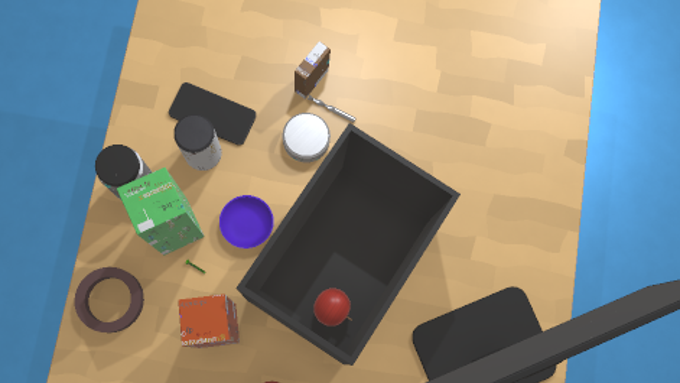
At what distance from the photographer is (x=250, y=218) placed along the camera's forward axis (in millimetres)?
1273

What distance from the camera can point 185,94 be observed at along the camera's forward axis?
131.4 cm

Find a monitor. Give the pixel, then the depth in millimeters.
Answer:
[510,325], 1250 millimeters

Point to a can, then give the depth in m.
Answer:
[306, 138], 1.280 m

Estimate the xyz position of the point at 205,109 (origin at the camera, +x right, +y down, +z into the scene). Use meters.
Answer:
(-0.243, -0.148, 1.310)

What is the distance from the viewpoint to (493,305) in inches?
49.47

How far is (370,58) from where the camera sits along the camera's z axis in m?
1.36

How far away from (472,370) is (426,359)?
0.823ft

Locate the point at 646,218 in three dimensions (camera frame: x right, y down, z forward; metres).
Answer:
(0.863, 0.078, 2.019)

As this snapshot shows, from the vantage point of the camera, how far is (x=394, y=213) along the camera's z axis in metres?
1.29

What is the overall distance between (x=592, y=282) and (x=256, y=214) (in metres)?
1.11

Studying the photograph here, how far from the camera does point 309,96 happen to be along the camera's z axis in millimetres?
1327

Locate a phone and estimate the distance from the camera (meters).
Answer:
(217, 109), 1.311 meters

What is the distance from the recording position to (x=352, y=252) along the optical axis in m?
1.27

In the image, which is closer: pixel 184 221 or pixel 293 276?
pixel 184 221

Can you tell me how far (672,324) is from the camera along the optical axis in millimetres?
1955

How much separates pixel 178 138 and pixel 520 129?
2.043ft

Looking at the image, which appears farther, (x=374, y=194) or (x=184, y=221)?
(x=374, y=194)

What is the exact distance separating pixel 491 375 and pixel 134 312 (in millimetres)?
630
